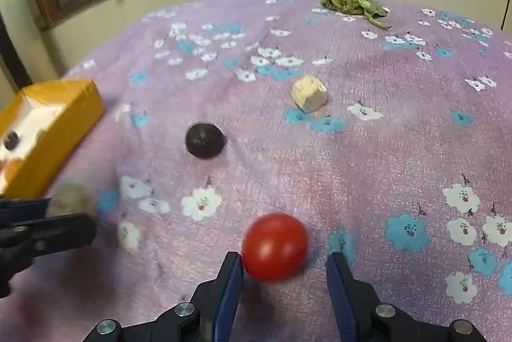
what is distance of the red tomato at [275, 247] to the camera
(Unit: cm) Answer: Approximately 11.0 cm.
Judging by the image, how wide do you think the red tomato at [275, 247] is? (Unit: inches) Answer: Just about 1.2 in.
